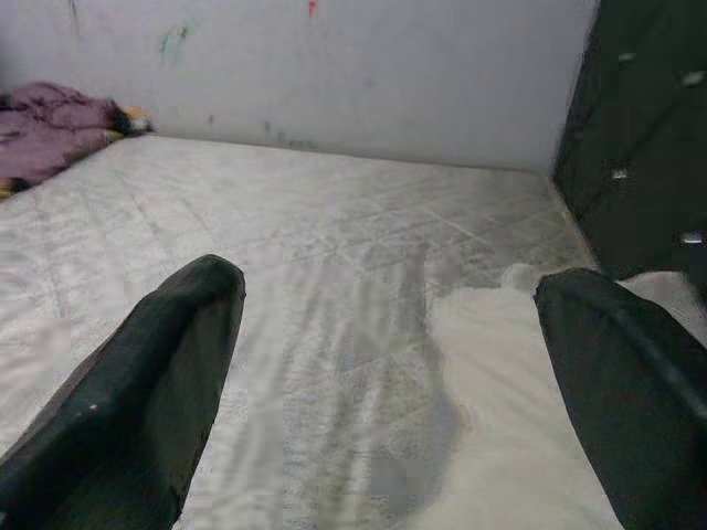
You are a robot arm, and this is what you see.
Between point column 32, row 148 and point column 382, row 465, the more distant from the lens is point column 32, row 148.
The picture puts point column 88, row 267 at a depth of 79.6 cm.
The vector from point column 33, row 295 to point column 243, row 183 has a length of 53.7 cm.
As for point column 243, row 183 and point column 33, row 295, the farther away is point column 243, row 183.
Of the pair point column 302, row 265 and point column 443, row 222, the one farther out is point column 443, row 222.
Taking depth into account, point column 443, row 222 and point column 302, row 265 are 34.9 cm apart.
